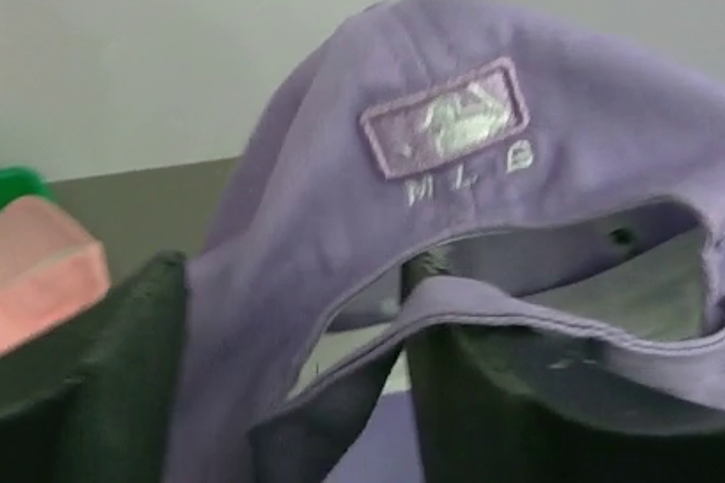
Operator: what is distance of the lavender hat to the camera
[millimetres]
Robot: 129 millimeters
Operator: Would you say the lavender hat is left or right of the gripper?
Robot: right
